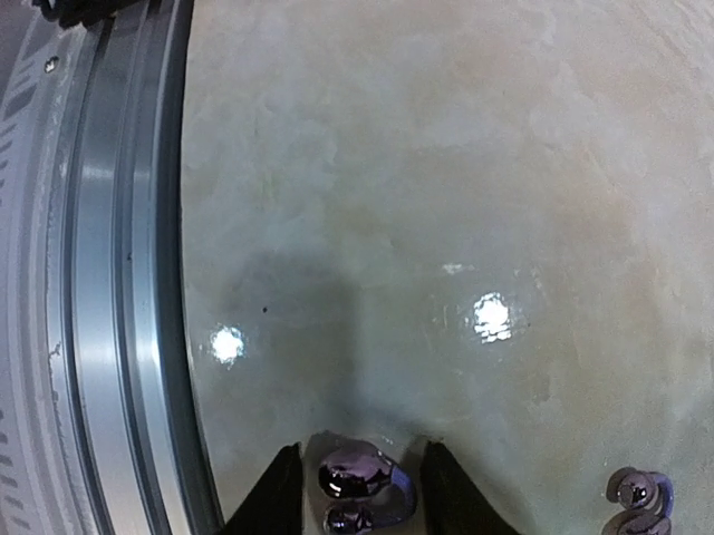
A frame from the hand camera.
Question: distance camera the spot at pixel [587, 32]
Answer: The spot at pixel [587, 32] lies at roughly 4.4 inches from the camera.

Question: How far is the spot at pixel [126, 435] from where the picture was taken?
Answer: In this image, the depth of the spot at pixel [126, 435] is roughly 4.1 inches.

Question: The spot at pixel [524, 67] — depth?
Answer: The spot at pixel [524, 67] has a depth from the camera of 4.4 inches.

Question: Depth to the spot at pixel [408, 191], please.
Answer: In camera coordinates, the spot at pixel [408, 191] has a depth of 4.2 inches.

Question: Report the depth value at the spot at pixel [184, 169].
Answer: The camera is separated from the spot at pixel [184, 169] by 4.6 inches.

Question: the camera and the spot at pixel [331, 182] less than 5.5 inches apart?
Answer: yep

